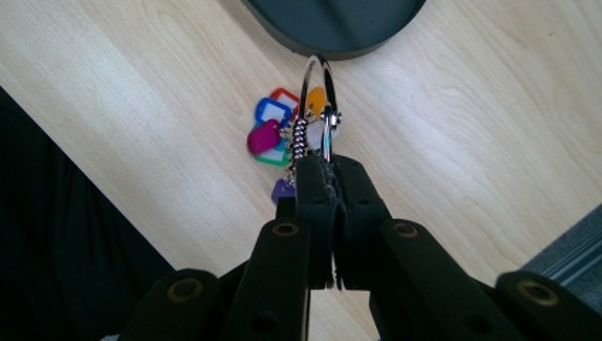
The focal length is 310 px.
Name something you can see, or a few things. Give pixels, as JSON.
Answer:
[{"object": "key ring", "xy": [317, 107]}]

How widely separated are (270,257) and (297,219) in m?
0.016

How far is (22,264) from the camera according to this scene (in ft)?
1.050

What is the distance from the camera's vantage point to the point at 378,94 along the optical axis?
26.5cm

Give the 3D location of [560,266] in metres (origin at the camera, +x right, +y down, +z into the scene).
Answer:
(0.914, 0.333, 1.073)

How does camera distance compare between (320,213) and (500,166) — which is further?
(500,166)

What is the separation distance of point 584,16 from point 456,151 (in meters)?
0.160

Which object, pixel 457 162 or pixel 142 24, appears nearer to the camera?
pixel 142 24

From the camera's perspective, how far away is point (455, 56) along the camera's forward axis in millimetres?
265

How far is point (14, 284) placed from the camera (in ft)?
1.062

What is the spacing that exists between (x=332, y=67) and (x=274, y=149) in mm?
86

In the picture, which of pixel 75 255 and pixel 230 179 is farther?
pixel 75 255

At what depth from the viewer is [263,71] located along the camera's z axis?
0.258m

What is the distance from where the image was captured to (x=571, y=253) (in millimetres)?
1068

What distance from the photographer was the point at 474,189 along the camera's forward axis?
28.0cm

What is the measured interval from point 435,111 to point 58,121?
320 mm

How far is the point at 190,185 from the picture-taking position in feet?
0.872

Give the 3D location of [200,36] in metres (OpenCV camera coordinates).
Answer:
(-0.081, -0.111, 0.252)
